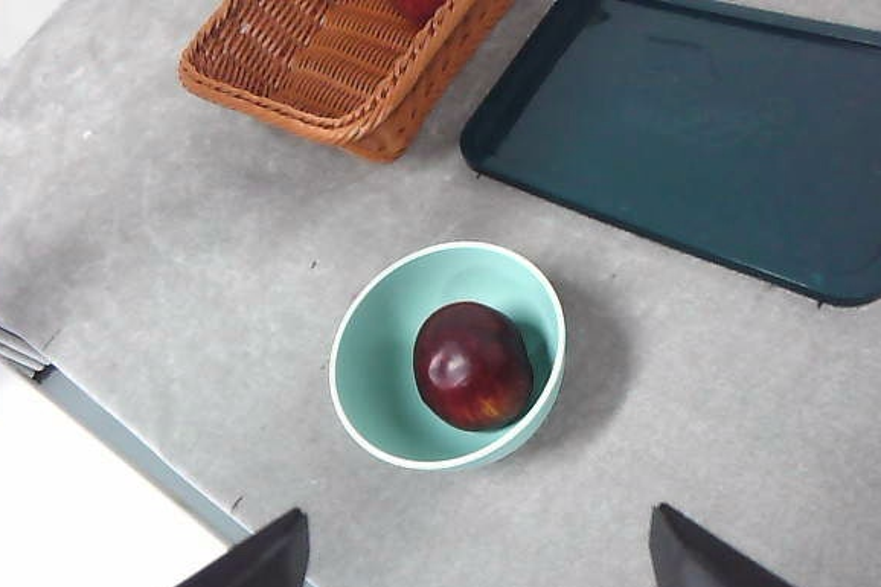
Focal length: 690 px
### How much higher or lower than the tool line is the tray near 711,137, as seen by the wrist camera? Tell me briefly.
Roughly 5.0 cm up.

### Determine if the bowl near 378,359 is positioned left of the end effector.
yes

### How much more must the gripper move forward for its fingers to be level with the plum near 470,368? Tell me briefly.
About 19.3 cm along the axis.

### In this wrist-cam shot, is the tray near 711,137 on the left or the right side of the fingers? Tell me briefly.
I'd say right.

### how far do the fingers have to go forward to get to the tray near 711,137
Tell me briefly.
About 30.6 cm along the axis.

### How much more forward travel do the fingers need to be level with the bowl near 378,359? Tell me briefly.
The bowl near 378,359: 24.8 cm.

